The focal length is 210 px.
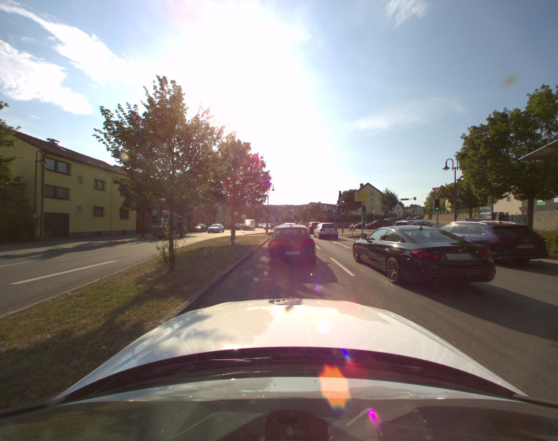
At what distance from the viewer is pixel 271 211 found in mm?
32046

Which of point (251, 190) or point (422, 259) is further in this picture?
point (251, 190)

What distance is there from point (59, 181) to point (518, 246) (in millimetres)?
28898

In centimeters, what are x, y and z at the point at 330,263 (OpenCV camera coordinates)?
(189, 155, 763)

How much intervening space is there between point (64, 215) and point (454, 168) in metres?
34.4

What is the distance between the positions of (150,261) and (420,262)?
27.8ft

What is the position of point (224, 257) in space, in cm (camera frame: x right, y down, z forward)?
(-212, 144, 824)

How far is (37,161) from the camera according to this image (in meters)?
16.9

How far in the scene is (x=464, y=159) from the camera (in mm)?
12333

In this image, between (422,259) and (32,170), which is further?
(32,170)

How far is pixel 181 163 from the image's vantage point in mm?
5607

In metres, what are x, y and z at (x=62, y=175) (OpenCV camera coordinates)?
(-18.61, -3.83, 18.39)

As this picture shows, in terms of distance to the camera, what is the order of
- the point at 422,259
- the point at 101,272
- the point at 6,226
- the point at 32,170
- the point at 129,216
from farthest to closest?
the point at 129,216, the point at 32,170, the point at 6,226, the point at 101,272, the point at 422,259

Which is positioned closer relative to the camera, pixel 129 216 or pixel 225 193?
pixel 225 193

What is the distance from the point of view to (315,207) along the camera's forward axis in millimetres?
59636

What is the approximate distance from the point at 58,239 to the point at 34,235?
1.65m

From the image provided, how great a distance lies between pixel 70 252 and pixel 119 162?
11075mm

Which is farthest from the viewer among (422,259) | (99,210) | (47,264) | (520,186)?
(99,210)

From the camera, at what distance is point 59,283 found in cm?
547

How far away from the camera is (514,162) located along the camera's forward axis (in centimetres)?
1264

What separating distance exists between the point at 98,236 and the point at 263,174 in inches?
737

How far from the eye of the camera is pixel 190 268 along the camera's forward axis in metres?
6.52

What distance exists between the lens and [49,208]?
17480 millimetres
